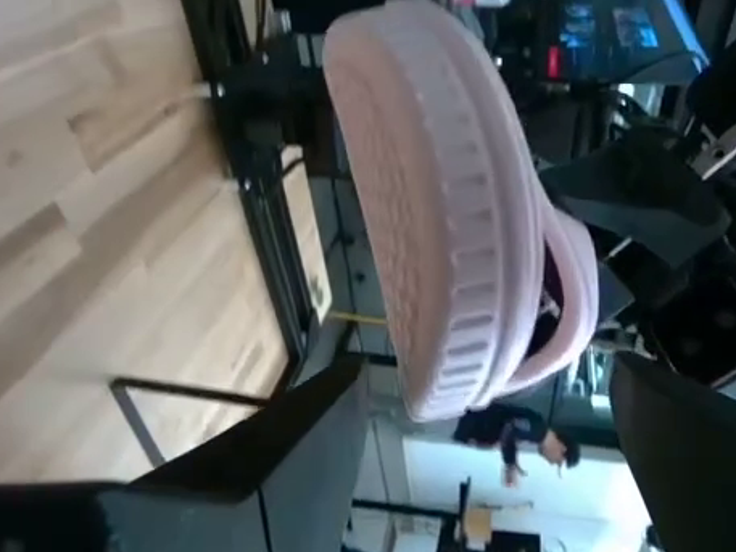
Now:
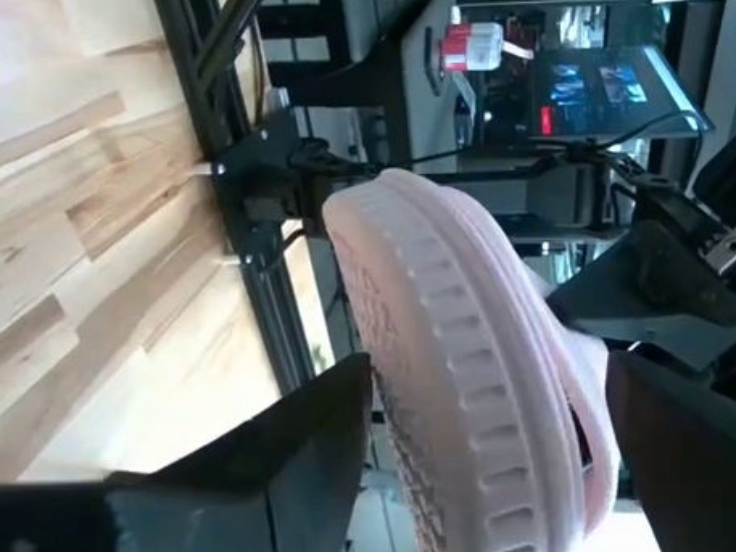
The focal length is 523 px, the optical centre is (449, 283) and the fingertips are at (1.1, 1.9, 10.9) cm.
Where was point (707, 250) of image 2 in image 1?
[694, 158]
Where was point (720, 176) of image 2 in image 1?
[714, 85]
